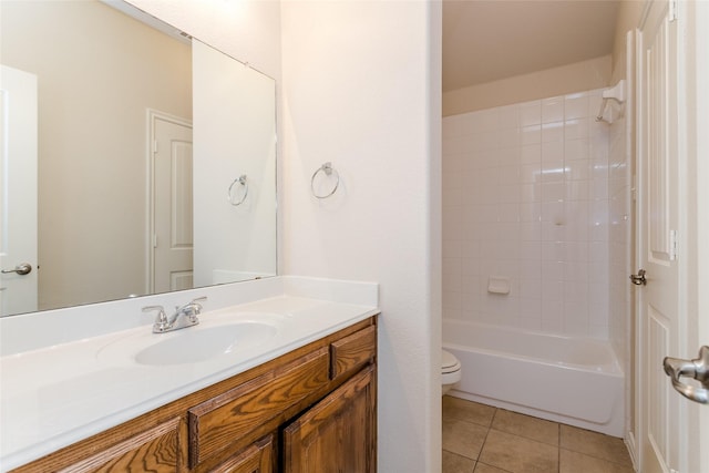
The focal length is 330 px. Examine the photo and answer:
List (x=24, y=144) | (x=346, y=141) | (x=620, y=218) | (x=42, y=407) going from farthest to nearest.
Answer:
1. (x=620, y=218)
2. (x=346, y=141)
3. (x=24, y=144)
4. (x=42, y=407)

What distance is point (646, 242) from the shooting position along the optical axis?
1.38m

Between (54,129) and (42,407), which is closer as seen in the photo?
(42,407)

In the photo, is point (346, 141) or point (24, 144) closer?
point (24, 144)

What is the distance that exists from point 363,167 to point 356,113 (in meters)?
0.24

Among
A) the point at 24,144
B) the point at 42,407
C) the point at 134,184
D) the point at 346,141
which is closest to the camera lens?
the point at 42,407

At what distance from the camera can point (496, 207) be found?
2779 millimetres

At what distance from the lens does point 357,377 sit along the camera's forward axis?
1.17 metres

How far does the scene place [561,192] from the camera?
2.53 m

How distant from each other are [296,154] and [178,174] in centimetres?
54

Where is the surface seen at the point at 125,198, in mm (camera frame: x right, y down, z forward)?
(-768, -126, 1093)

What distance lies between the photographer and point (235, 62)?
141 centimetres

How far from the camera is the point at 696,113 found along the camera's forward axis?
0.74m

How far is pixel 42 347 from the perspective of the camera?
843 mm

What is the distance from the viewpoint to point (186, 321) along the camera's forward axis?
1.06 metres

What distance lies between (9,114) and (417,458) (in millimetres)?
1683

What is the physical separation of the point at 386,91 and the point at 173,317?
1129 mm

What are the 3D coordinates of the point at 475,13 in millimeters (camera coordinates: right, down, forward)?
(773, -1418, 2072)

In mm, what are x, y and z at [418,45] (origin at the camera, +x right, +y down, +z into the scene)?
(241, -721, 1230)

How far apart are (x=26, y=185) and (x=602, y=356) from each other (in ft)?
10.00

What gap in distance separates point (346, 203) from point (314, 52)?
73cm

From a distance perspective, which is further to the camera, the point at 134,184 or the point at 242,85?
the point at 242,85

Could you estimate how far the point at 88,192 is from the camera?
1.01m
